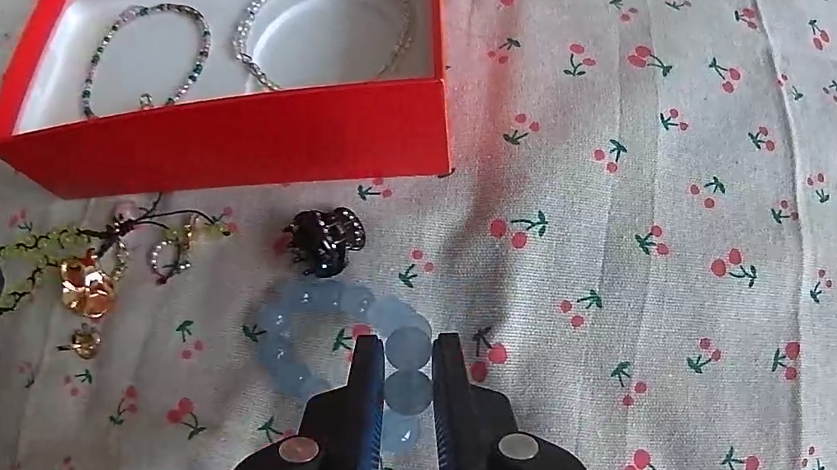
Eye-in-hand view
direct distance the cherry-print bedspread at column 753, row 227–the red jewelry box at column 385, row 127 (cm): 13.6
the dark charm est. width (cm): 2.6
